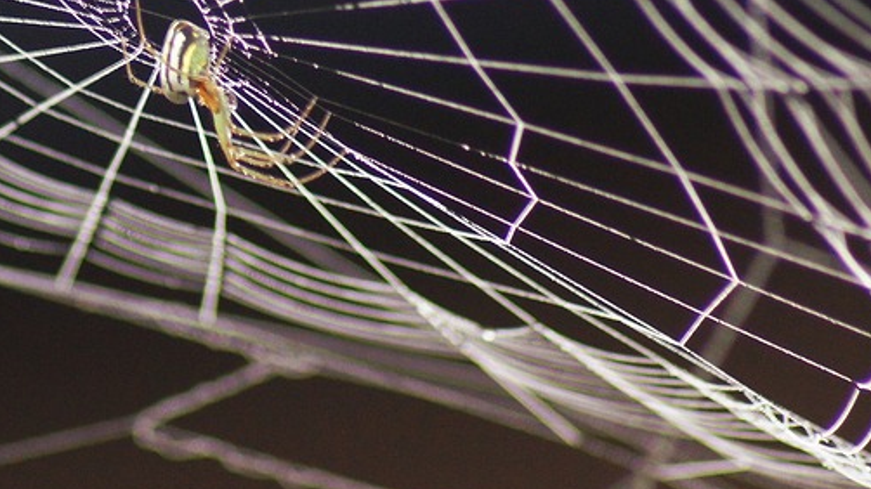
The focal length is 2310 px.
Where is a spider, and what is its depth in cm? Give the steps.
Position in the image: (203, 85)
Edge pixels: (134, 26), (314, 179)
Apparent span = sqrt((314 - 134)^2 + (179 - 26)^2) = 236 px
Real span ≈ 1.4 cm
Distance from the camera = focal length * real span / apparent span = 2310 * 1.4 / 236 = 13.7 cm
